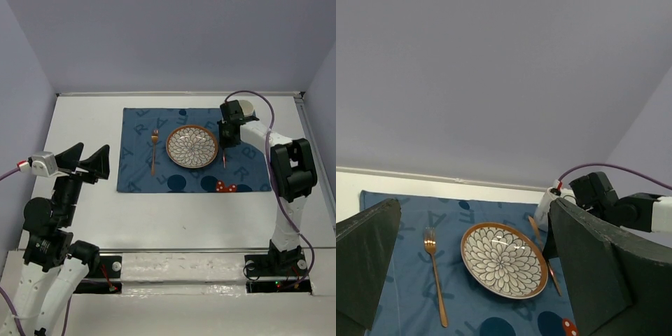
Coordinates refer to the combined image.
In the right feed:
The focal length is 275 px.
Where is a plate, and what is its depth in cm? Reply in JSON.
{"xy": [503, 259], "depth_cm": 62.8}
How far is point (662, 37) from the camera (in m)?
0.781
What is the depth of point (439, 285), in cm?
51.6
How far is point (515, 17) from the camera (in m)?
0.626
